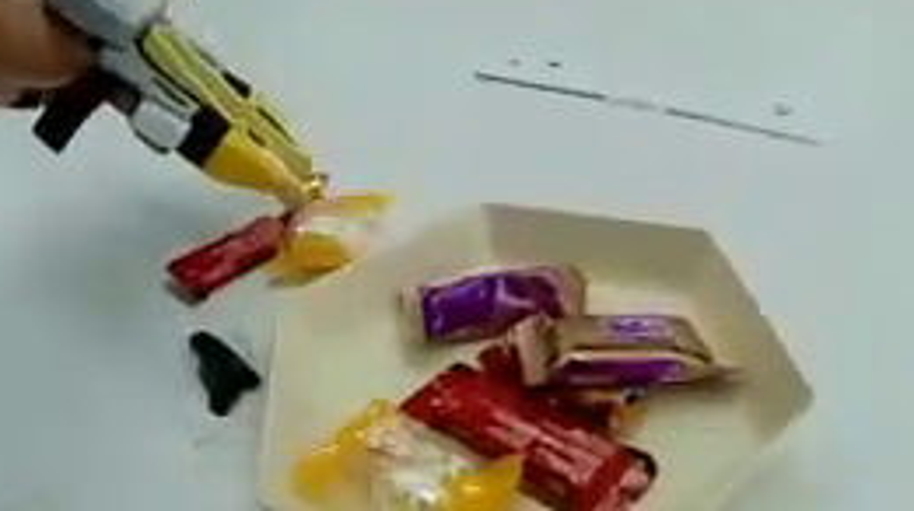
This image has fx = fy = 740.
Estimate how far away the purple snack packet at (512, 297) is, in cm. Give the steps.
Real size ≈ 7.5 cm
Opposite edges: (419, 320), (582, 280)
Size in pixels = √((582 − 419)² + (320 − 280)²) = 168 px
Distance = focal length × real size ÷ size in pixels = 740 × 7.5 ÷ 168 = 33.0 cm
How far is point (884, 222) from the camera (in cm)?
36.9
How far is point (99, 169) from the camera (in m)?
0.562
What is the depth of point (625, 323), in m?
0.284
